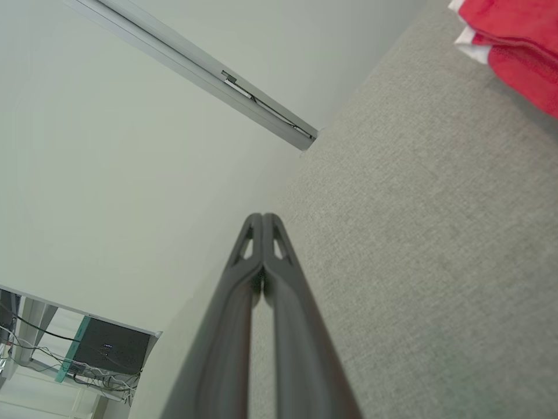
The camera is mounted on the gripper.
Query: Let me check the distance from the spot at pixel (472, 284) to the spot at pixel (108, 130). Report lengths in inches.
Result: 29.6 in.
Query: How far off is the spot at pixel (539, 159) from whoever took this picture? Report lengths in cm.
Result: 14.1 cm.
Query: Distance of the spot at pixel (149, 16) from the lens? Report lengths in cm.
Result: 53.0 cm.
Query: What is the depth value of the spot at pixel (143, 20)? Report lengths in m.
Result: 0.535 m.
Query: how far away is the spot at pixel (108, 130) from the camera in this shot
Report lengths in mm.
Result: 656 mm.
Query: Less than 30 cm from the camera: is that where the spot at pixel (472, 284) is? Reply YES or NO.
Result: YES.
